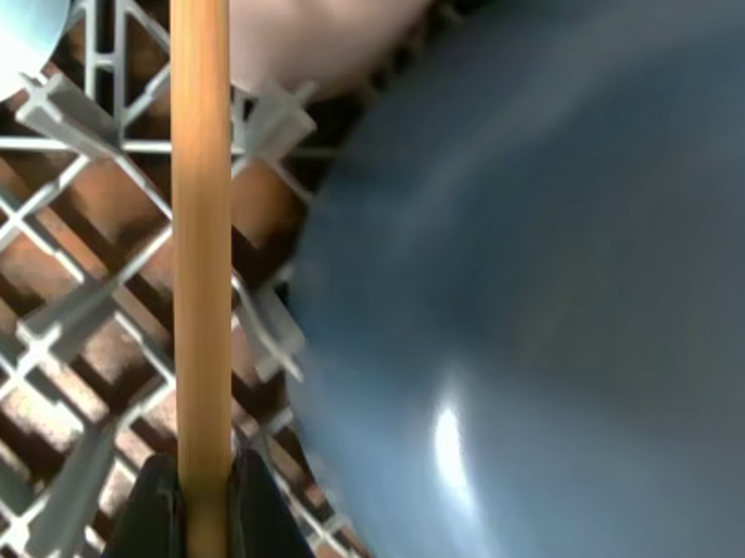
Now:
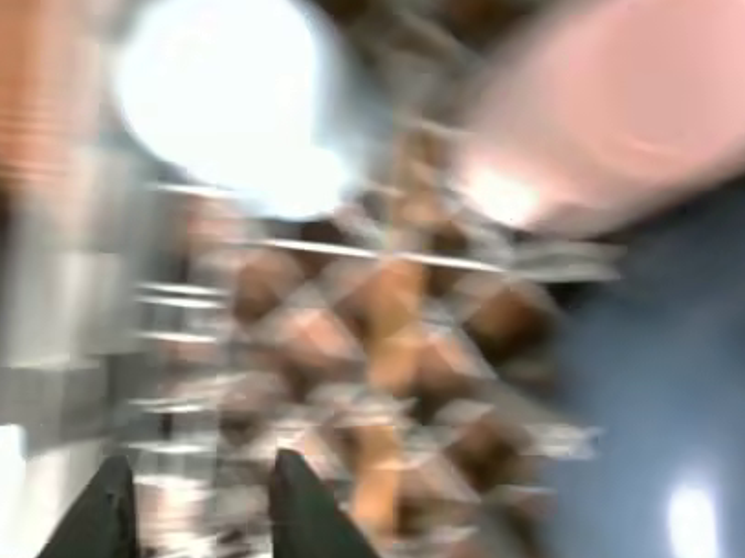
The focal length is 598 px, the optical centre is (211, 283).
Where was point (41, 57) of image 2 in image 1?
out of view
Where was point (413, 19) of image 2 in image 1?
out of view
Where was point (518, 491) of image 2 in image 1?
[286, 412]
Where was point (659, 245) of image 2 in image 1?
[389, 92]
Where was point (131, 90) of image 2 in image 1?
out of view
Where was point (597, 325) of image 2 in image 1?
[325, 203]
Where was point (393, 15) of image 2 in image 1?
out of view
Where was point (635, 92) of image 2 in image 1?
out of view
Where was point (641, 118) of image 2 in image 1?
out of view
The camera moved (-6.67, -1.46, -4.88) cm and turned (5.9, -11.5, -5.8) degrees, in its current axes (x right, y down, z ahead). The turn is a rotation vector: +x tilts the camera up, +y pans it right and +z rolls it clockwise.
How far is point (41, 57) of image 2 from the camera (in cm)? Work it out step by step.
Match in image 1: out of view, so can't triangulate
Estimated depth ≈ 30.4 cm
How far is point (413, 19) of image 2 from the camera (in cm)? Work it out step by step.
Match in image 1: out of view, so can't triangulate
Estimated depth ≈ 26.0 cm
